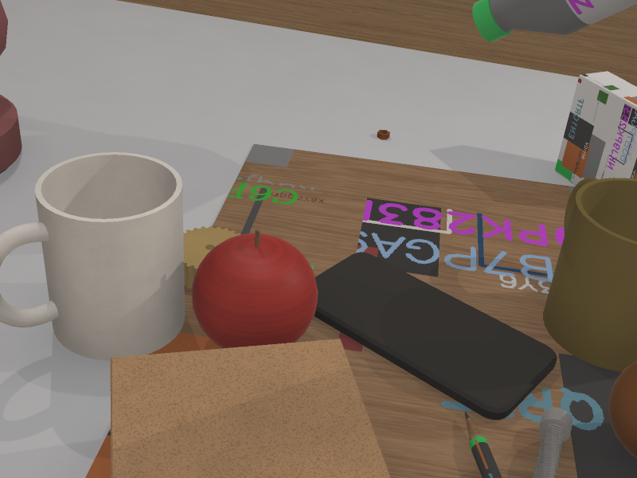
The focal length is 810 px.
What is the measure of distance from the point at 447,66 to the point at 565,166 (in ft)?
0.820

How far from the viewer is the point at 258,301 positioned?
416 millimetres

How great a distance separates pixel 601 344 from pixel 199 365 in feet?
0.765

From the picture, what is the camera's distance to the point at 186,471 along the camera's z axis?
1.049 feet

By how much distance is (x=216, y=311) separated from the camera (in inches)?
16.61

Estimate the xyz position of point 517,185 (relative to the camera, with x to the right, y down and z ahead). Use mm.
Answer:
(159, -43, 651)

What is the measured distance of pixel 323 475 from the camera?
0.323 metres

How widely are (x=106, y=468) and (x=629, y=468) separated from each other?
0.839 feet

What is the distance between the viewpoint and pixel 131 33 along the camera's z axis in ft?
2.916

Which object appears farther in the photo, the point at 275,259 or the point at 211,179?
the point at 211,179

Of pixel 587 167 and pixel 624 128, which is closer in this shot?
pixel 624 128

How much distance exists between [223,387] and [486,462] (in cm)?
13.3

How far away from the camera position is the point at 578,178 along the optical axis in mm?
655

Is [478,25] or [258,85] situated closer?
[478,25]

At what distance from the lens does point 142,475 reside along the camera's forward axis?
0.317m

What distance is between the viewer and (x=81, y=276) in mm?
415

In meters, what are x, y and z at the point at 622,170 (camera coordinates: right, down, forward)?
(0.228, -0.051, 0.611)
